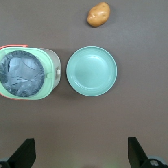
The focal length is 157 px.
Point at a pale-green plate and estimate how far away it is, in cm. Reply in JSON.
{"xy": [91, 70], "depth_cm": 63.1}
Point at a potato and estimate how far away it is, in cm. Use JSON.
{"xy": [99, 14], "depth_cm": 54.5}
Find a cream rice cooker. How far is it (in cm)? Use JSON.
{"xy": [26, 75], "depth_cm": 46.1}
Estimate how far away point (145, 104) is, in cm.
66.2
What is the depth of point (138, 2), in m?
0.584
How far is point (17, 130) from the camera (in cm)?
70.1
